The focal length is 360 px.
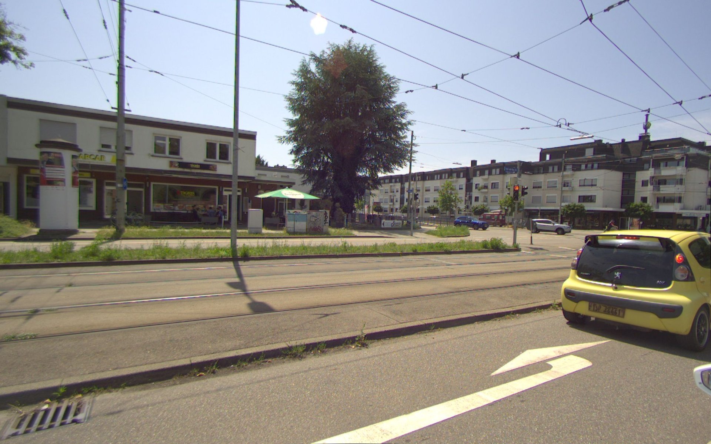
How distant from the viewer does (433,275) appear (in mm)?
8911

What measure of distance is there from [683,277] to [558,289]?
1479mm

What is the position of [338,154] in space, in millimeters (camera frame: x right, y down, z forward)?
(-2098, -7198, 38905)

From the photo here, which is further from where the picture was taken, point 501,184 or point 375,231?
point 501,184

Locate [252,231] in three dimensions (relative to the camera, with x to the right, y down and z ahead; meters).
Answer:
(-6.27, 0.37, 21.55)

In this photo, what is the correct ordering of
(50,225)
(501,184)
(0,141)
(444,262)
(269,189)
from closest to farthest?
(444,262), (50,225), (0,141), (269,189), (501,184)

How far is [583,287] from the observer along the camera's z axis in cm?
525

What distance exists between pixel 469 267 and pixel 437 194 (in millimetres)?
70737

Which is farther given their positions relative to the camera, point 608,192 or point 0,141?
point 608,192

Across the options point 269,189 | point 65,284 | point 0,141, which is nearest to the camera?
point 65,284

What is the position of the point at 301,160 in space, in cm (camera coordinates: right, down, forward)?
(-571, -628, 3706)

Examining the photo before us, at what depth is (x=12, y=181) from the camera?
72.7 feet

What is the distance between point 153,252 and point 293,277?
4.40m

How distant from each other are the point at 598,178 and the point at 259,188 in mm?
59373

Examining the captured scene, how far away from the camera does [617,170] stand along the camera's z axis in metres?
65.6

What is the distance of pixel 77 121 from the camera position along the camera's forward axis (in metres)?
22.1

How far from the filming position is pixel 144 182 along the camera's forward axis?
2580cm

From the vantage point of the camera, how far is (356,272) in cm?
885

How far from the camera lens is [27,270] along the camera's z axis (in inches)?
300

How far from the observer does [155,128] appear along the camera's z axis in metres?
24.3

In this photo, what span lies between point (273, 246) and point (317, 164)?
2863 centimetres

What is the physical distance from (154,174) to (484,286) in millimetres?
25733

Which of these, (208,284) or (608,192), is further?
(608,192)
